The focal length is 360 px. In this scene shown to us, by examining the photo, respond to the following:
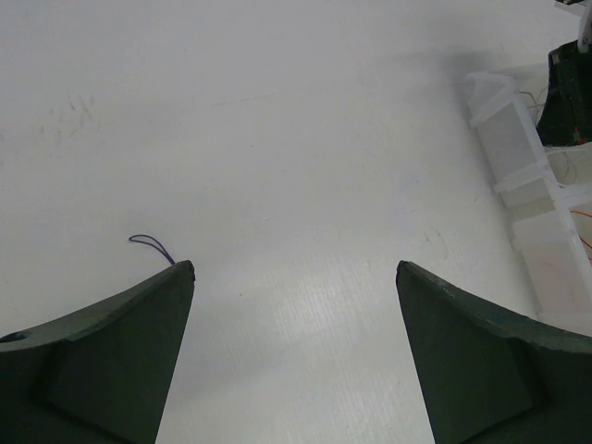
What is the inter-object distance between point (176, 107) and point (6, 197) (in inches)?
7.15

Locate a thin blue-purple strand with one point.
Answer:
(151, 244)

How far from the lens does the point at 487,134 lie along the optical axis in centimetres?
43.7

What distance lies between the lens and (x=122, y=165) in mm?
364

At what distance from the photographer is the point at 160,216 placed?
36.0cm

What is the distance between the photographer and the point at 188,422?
0.326 m

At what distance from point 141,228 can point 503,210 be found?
1.360ft

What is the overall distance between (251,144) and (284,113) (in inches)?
2.18

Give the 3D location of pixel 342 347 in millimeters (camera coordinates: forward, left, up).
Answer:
(367, -45, -121)

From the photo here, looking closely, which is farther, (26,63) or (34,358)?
(26,63)

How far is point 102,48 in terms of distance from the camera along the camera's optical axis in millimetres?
387

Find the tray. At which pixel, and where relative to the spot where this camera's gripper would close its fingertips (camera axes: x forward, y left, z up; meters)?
(506, 176), offset (0.275, -0.247, 0.078)

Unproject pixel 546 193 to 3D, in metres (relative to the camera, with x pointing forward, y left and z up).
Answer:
(0.373, -0.257, 0.035)

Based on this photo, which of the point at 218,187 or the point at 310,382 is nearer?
the point at 310,382

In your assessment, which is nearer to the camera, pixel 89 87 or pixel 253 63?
pixel 89 87

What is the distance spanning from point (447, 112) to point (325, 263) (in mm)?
254

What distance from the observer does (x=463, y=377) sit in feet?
0.296

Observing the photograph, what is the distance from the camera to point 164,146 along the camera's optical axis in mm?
376

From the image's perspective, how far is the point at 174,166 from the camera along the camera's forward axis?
37.4 cm
